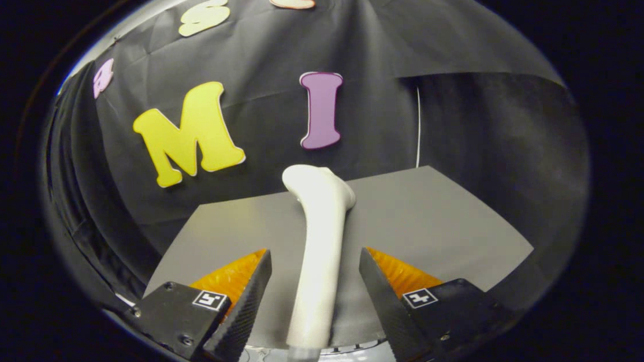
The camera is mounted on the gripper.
Which of the spot at pixel [380, 194] and the grey table at [438, 222] is the camera farther from?
the spot at pixel [380, 194]
What's the straight distance from the black cloth wall at [265, 73] over to the spot at pixel [419, 120]? Report lengths in inches.
20.4 inches
how far away is the spot at pixel [312, 122] from the camera in this shot
Report lengths in inches.
21.4 inches
Is the spot at pixel [359, 298] further away from the camera than the black cloth wall at [265, 73]? (Y/N)
N
How much distance separates the camera from the spot at pixel [358, 171]? Report lengths in inches.
25.1 inches
